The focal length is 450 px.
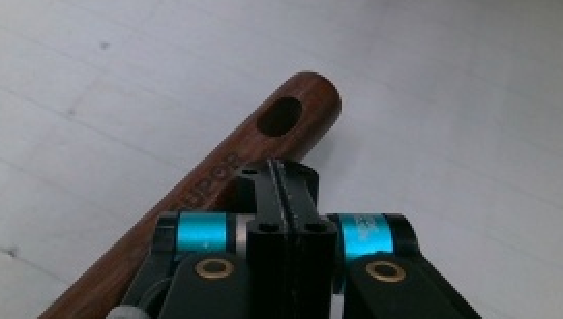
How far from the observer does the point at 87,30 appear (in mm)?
139

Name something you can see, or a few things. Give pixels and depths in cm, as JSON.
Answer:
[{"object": "handle", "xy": [263, 135], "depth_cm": 10.1}]

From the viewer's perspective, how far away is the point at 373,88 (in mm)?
150

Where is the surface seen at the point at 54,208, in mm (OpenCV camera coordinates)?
(-57, 12, 106)

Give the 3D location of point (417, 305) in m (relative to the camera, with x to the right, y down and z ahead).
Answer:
(0.018, 0.020, 0.061)

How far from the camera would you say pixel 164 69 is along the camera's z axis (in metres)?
0.14

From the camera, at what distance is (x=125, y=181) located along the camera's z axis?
0.11 meters

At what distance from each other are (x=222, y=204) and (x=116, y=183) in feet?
0.12

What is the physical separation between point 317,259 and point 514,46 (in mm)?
141

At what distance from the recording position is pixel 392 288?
0.07 meters

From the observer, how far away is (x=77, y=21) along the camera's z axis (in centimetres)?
13.9

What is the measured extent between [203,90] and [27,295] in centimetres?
7.4

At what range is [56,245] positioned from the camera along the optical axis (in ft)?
0.33

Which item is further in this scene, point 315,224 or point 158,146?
point 158,146

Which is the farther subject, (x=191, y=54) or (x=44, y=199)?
(x=191, y=54)

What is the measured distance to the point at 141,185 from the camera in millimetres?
115

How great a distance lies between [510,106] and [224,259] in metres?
0.13

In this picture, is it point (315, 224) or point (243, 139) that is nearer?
point (315, 224)
